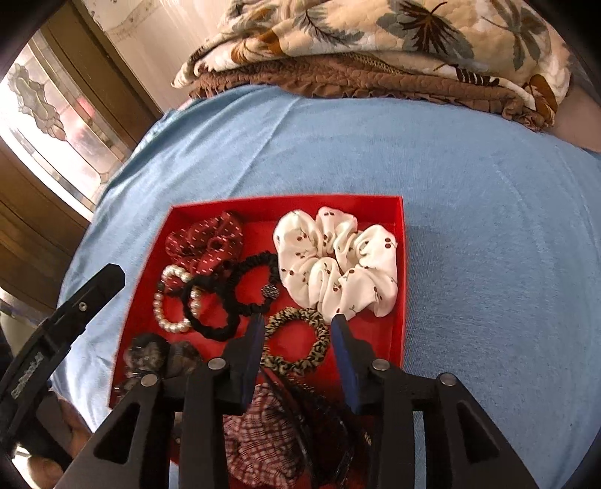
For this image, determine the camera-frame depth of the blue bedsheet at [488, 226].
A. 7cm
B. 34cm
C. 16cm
C.
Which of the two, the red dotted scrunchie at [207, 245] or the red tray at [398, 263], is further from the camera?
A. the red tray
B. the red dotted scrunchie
B.
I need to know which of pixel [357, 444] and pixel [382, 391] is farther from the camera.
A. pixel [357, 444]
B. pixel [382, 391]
A.
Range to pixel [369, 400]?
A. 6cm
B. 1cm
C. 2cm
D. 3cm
A.
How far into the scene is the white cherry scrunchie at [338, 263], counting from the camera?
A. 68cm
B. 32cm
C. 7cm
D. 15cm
D.
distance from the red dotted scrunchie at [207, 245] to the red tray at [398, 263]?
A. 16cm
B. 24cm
A.
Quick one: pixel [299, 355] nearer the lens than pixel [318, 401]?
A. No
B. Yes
A.
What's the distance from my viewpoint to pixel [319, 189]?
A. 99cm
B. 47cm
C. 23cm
C.
